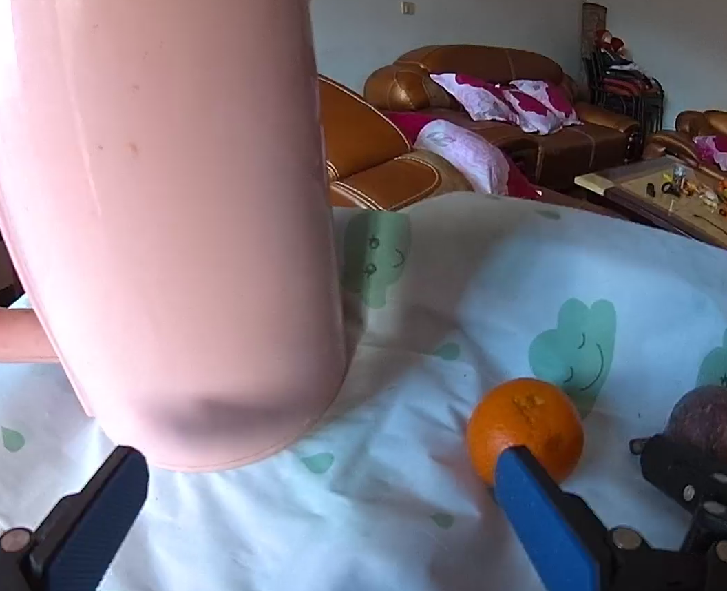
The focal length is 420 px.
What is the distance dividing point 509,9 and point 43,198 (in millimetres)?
3622

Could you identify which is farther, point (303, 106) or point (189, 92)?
point (303, 106)

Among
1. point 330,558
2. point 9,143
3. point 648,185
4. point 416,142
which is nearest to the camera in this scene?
point 9,143

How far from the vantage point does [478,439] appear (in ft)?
0.474

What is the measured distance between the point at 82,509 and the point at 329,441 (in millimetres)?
114

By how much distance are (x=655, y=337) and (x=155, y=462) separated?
0.789ft

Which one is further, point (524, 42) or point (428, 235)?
point (524, 42)

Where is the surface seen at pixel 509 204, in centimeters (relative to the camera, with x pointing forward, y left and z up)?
(22.5, -8.3, 5.2)

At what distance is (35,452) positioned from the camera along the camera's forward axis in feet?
0.468

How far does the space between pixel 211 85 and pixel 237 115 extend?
0.012 m

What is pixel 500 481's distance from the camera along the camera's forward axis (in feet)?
0.350

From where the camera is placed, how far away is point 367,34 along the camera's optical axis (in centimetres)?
215.8

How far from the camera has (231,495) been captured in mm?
146

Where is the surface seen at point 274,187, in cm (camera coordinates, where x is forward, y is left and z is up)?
(12.7, 2.7, 3.4)

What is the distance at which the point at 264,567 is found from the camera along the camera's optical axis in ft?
0.397

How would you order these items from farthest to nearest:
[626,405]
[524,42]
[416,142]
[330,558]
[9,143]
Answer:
[524,42] → [416,142] → [626,405] → [330,558] → [9,143]

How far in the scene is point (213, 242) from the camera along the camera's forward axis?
0.118 metres

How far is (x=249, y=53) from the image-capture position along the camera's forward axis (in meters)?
0.100

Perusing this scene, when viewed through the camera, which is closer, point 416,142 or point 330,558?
point 330,558

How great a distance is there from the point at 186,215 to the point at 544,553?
12.5cm

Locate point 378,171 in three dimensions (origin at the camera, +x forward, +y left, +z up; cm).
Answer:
(92.4, -3.8, 27.9)

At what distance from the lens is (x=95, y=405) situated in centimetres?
14.8

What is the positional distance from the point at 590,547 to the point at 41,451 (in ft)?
0.703
